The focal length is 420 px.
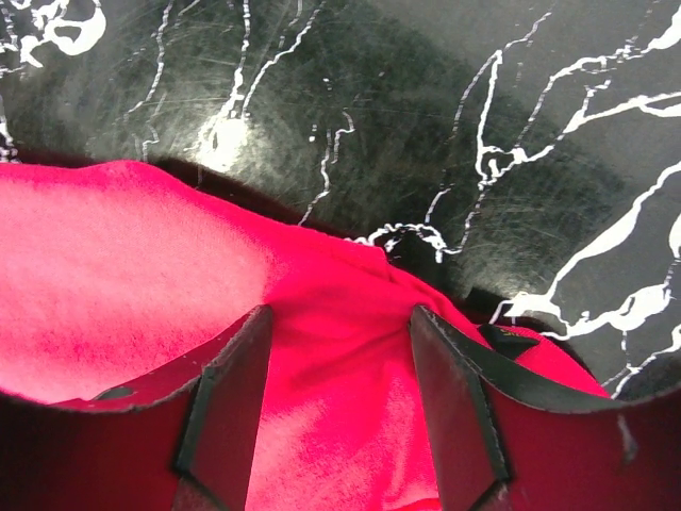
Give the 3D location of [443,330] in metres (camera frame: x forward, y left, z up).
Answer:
(0.116, -0.027, -0.020)

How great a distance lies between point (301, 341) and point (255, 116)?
8.0cm

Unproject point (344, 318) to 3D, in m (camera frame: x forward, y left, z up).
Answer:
(0.145, 0.000, -0.020)

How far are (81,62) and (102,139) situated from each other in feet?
0.09

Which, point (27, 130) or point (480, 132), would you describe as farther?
point (27, 130)

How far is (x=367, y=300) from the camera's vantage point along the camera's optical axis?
0.14m

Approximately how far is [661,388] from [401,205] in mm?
117

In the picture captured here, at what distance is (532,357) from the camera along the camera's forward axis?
0.487ft

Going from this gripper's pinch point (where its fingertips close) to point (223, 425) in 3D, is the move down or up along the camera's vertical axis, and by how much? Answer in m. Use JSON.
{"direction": "down", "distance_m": 0.017}

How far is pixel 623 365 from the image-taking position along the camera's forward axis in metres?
0.15

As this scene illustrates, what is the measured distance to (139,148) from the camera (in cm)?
15.1

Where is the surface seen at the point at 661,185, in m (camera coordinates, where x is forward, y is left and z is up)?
(0.131, -0.101, 0.024)

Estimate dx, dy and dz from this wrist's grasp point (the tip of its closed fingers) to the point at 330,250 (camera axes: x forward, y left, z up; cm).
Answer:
(-0.6, 0.3, 2.3)

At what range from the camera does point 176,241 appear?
0.471ft

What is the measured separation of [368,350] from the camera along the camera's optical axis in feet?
0.49

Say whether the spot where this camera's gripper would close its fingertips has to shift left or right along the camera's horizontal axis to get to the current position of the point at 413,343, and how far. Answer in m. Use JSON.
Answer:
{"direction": "right", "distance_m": 0.026}

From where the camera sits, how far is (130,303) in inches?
6.04

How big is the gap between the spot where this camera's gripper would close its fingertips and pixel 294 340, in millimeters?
19

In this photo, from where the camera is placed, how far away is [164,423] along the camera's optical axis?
6.3 cm

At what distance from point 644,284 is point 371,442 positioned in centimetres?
11.0

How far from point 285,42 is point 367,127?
3.8cm

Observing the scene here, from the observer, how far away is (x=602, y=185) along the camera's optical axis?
0.438 feet

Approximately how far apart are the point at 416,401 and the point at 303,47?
12.7cm
